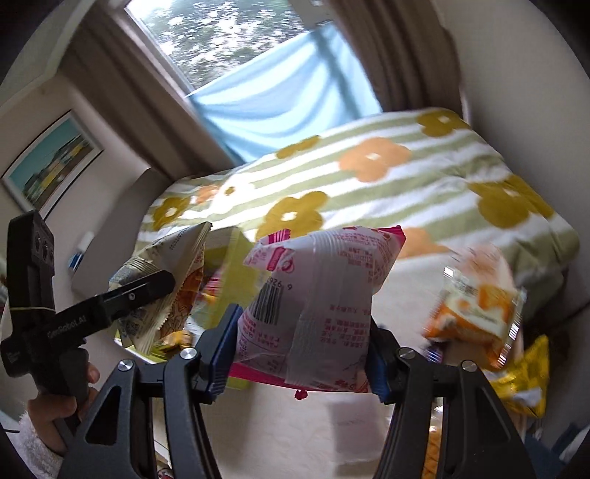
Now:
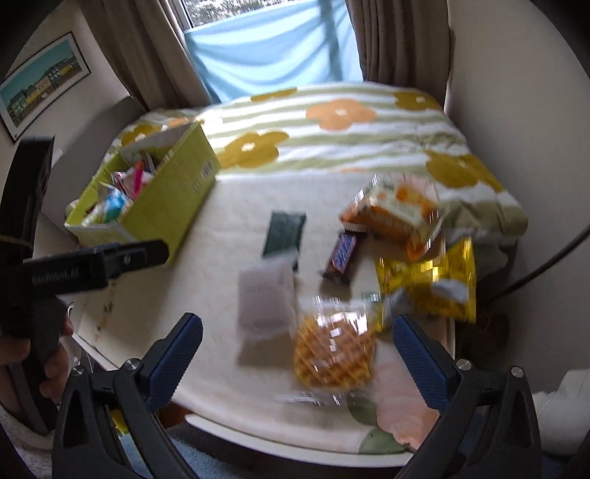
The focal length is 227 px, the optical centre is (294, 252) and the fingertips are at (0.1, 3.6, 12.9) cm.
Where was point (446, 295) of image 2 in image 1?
[523, 403]
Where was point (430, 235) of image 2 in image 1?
[508, 334]
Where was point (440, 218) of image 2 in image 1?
[518, 310]
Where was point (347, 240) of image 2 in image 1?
[433, 353]
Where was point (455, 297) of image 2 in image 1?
[530, 404]
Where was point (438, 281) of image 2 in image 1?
[518, 393]
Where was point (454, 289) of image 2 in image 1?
[530, 397]
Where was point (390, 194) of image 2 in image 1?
[472, 300]
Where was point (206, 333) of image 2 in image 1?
[300, 453]
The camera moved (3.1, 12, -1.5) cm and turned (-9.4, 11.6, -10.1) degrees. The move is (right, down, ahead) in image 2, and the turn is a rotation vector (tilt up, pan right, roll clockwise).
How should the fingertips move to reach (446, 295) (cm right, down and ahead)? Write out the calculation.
Match in image 1: (523, 403)
Lens distortion: too large to triangulate
Depth by eye ≈ 17.2 cm
Right of the camera ≈ 13.9 cm
Down from the camera ≈ 3.9 cm
From the fingertips = (right, down, depth) - fingertips = (13.9, 3.9, 17.2) - (0.1, 3.6, 12.9) = (13.8, 0.3, 4.3) cm
Between the fingers? no
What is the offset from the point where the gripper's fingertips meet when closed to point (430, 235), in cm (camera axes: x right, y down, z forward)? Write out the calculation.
Match in image 1: (508, 334)
Lens distortion: too large to triangulate
Depth by eye ≈ 22.7 cm
Right of the camera ≈ 15.5 cm
Down from the camera ≈ -1.9 cm
From the fingertips = (right, down, depth) - fingertips = (15.5, -1.9, 22.7) - (0.1, 3.6, 12.9) = (15.4, -5.5, 9.8) cm
Between the fingers? no
